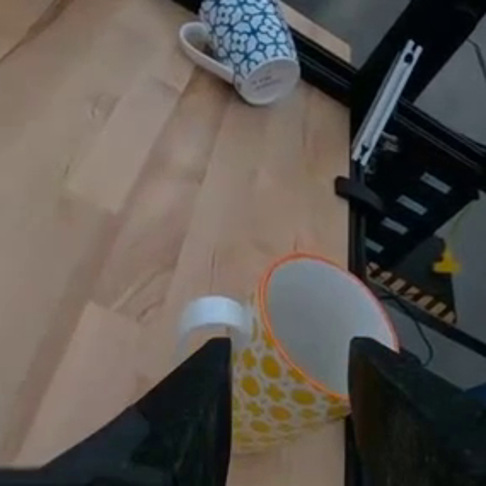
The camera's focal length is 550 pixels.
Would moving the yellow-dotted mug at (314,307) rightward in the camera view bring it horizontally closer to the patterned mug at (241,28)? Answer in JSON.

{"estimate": "no"}

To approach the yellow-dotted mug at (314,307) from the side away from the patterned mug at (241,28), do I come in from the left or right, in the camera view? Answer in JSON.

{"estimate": "right"}

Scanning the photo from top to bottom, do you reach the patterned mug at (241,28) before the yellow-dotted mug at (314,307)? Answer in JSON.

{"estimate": "yes"}

